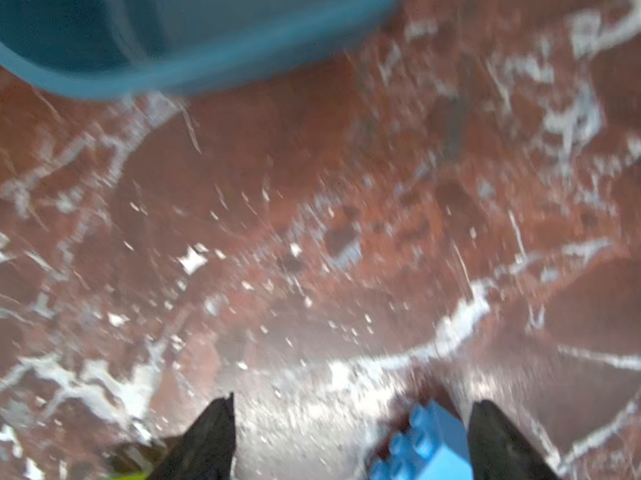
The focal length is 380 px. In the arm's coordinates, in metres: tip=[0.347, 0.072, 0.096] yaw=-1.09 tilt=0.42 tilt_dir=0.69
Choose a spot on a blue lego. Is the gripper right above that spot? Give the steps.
Blue lego: at (422, 478)
Spot straight below the gripper: (359, 302)
Offset right in the image ≈ 0.028 m
Offset up in the image ≈ -0.059 m
Image right, in the arm's axes = (cos(yaw), sin(yaw)) = (cos(-1.09), sin(-1.09)) = (0.462, -0.887)
Image up, in the arm's axes = (-sin(yaw), cos(yaw)) = (0.887, 0.462)
Move = offset right · image right + offset up · image up = 0.028 · (0.462, -0.887) + (-0.059) · (0.887, 0.462) = (-0.039, -0.052) m
Goal = tip + move = (0.347, 0.072) + (-0.039, -0.052) = (0.308, 0.020) m
Length of the move = √((-0.039)² + (-0.052)²) = 0.065 m
Lined up (within 0.02 m)? 0.065 ≥ 0.02, so no
